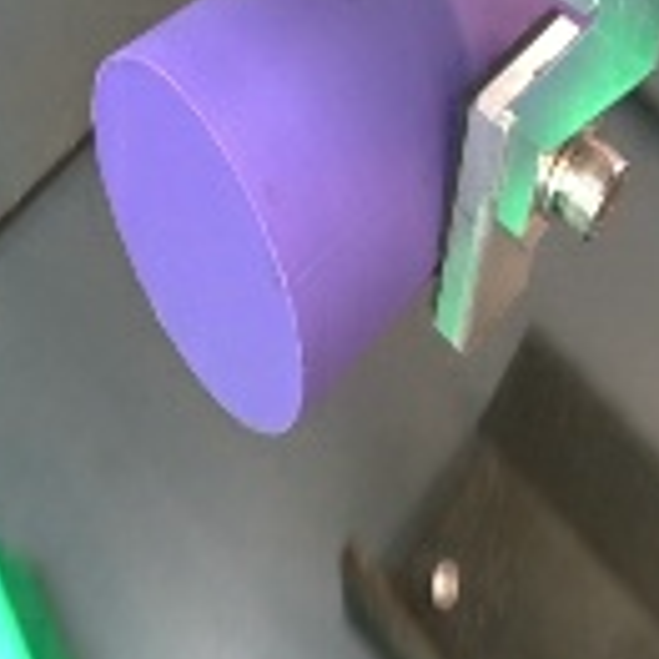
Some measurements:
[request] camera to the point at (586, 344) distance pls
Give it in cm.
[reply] around 33.5cm
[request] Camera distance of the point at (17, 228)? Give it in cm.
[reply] around 36.5cm
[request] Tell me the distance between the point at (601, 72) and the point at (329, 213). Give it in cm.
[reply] around 4.0cm
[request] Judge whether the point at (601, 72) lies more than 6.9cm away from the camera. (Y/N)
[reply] Y
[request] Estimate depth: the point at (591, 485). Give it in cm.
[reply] around 29.3cm
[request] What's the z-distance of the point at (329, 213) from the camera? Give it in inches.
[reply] around 4.6in
